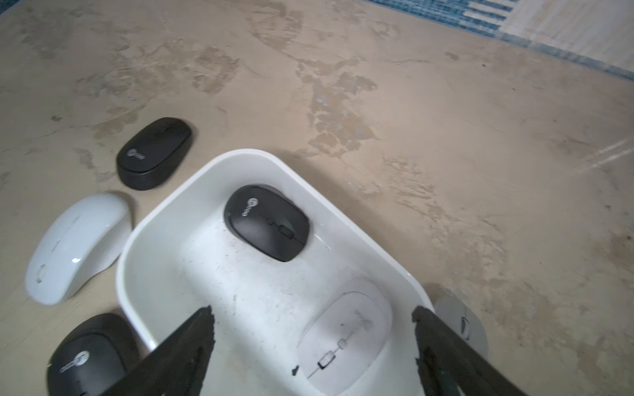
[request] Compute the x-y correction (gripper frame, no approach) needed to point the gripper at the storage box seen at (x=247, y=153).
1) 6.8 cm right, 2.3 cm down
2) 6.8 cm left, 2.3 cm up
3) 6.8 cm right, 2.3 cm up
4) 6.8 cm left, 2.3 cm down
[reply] 2
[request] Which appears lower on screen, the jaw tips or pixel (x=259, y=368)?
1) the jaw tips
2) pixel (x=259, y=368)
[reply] 2
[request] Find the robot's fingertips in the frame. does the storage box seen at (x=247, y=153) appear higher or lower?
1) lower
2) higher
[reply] 2
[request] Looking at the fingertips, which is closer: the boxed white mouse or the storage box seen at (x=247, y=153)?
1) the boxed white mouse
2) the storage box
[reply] 1
